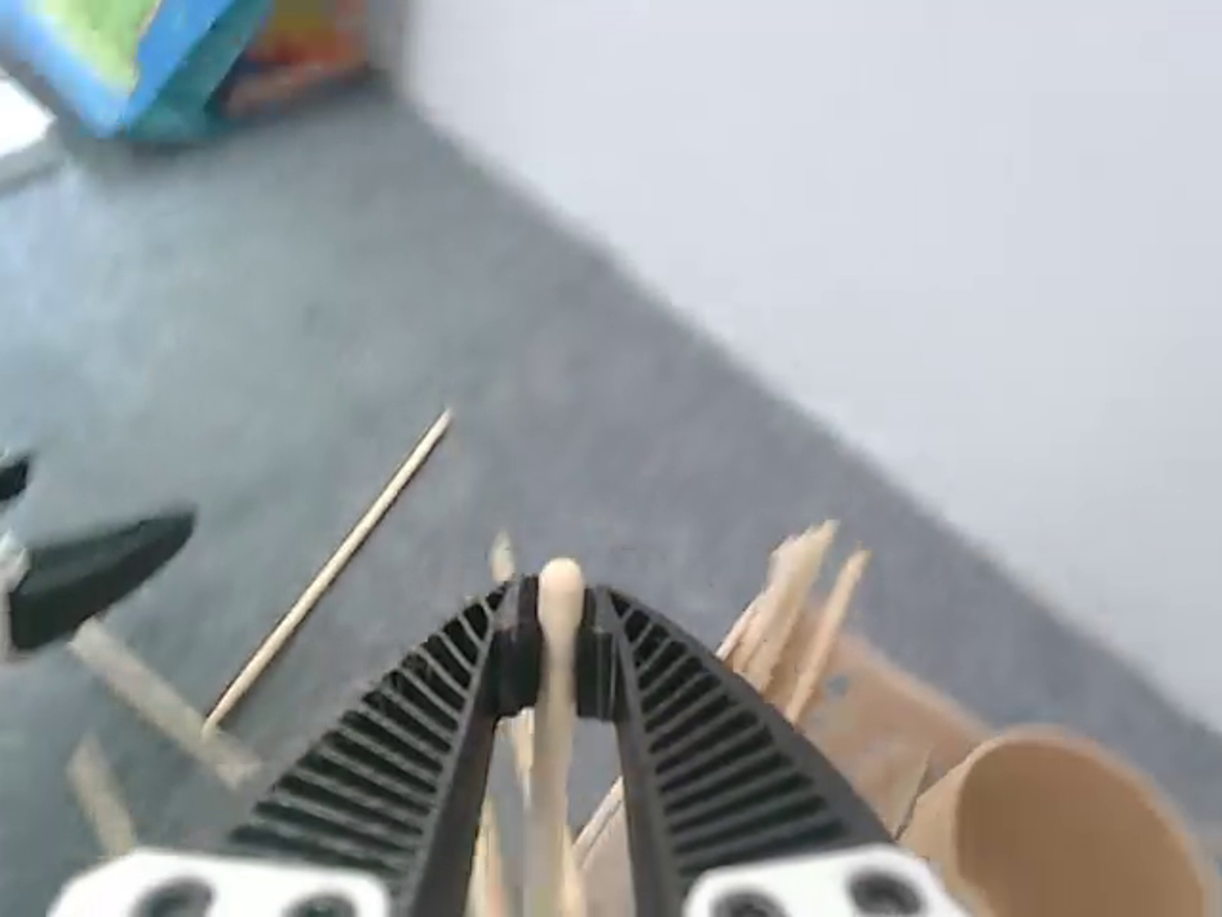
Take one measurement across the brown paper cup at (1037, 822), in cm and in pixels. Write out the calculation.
True size ≈ 7.3 cm
Opposite edges: (911, 822), (1180, 822)
Size in the image = 1180 - 911 = 269 px
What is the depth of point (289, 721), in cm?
36.6
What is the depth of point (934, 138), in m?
0.428
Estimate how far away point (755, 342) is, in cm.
56.0
